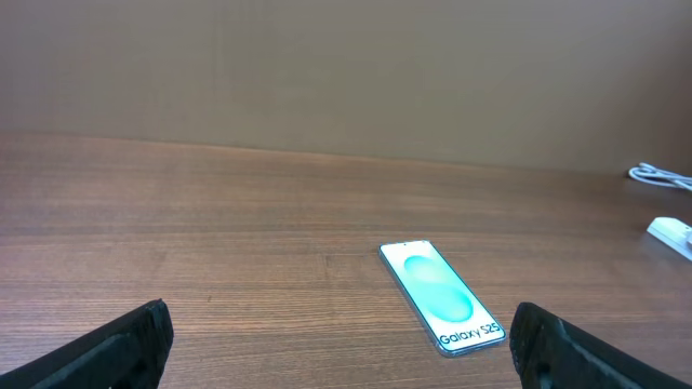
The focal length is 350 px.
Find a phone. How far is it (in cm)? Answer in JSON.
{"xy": [465, 330], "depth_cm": 31.6}
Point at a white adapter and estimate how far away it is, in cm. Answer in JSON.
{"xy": [666, 228], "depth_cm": 53.0}
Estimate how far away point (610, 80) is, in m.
0.651
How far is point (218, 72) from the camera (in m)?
0.530
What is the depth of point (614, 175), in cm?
77.0
